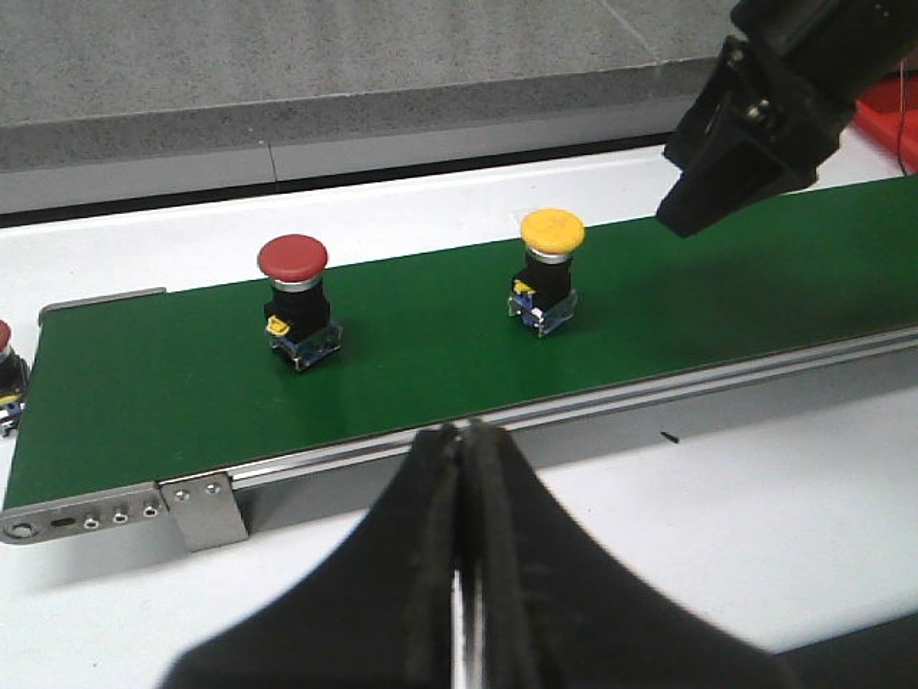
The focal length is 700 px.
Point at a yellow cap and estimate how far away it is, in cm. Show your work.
Location: (552, 230)
Edges: (521, 231), (584, 231)
Span in the image = 584 - 521 = 63 px
True span ≈ 3.6 cm
Distance from the camera = focal length * true span / span in the image = 700 * 3.6 / 63 = 40.0 cm
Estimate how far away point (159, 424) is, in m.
0.393
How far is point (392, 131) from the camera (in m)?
0.650
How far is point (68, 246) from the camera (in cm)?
61.0
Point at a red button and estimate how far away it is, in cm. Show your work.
Location: (291, 257)
Edges: (258, 258), (327, 258)
Span in the image = 327 - 258 = 69 px
True span ≈ 3.6 cm
Distance from the camera = focal length * true span / span in the image = 700 * 3.6 / 69 = 36.5 cm
